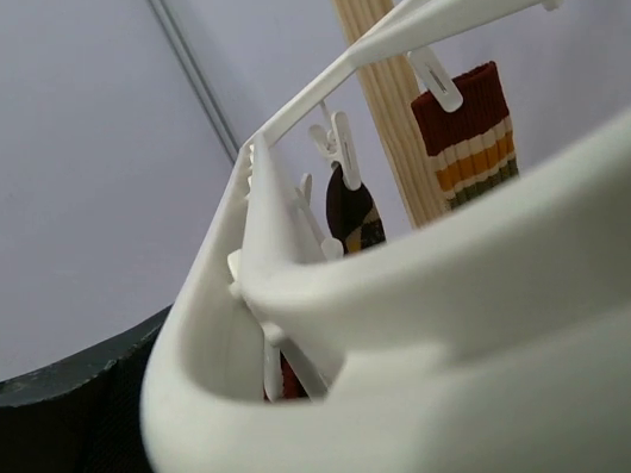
Operator: Say the depth of the spot at [217, 68]. Report lengths in inches. Just the number.
Robot: 34.0
Operator: Camera distance of the spot at [182, 78] in inches? Just the number.
Robot: 35.4
Operator: How far is the spot at [16, 404] from me, looking through this camera in inches? Just the number.
Robot: 2.5
Operator: What is the depth value of the spot at [213, 16] in inches? Just the number.
Robot: 31.0
Operator: Distance of the spot at [127, 53] from camera < 16 in?
Robot: nope
Operator: Estimate the distance between the camera and the spot at [12, 335]. Report lengths in inches. Just the number.
Robot: 29.8
